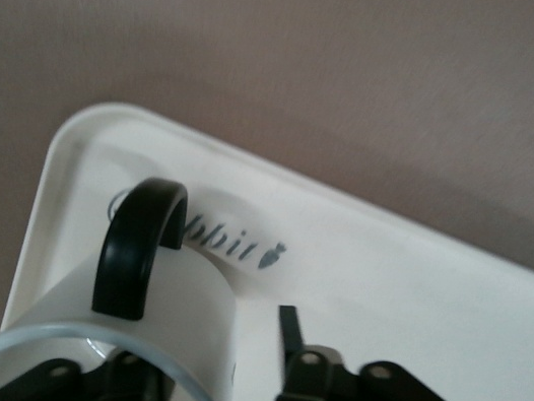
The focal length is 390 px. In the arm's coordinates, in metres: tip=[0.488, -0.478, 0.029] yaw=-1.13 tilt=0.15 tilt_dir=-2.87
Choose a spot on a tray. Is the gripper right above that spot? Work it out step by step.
Tray: pixel (455, 301)
Going straight down, the gripper lands at: (230, 340)
Gap right in the image ≈ 0.109 m
Gap up in the image ≈ -0.001 m
Image right, in the arm's axes = (cos(yaw), sin(yaw)) = (cos(-1.13), sin(-1.13)) = (0.427, -0.904)
Image up, in the arm's axes = (-sin(yaw), cos(yaw)) = (0.904, 0.427)
Move = gap right × image right + gap up × image up = 0.109 × (0.427, -0.904) + (-0.001) × (0.904, 0.427) = (0.046, -0.099) m
Target = tip + move = (0.488, -0.478) + (0.046, -0.099) = (0.534, -0.577) m
Distance to move = √(0.046² + (-0.099)²) = 0.109 m
Lined up (within 0.02 m)? 0.109 ≥ 0.02, so no
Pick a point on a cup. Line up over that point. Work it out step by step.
Cup: pixel (150, 341)
Going straight down, the gripper lands at: (230, 340)
Gap right in the image ≈ -0.017 m
Gap up in the image ≈ 0.032 m
Image right, in the arm's axes = (cos(yaw), sin(yaw)) = (cos(-1.13), sin(-1.13)) = (0.427, -0.904)
Image up, in the arm's axes = (-sin(yaw), cos(yaw)) = (0.904, 0.427)
Move = gap right × image right + gap up × image up = -0.017 × (0.427, -0.904) + 0.032 × (0.904, 0.427) = (0.022, 0.029) m
Target = tip + move = (0.488, -0.478) + (0.022, 0.029) = (0.510, -0.449) m
Distance to move = √(0.022² + 0.029²) = 0.036 m
Lined up before the move (within 0.02 m)? 0.036 ≥ 0.02, so no
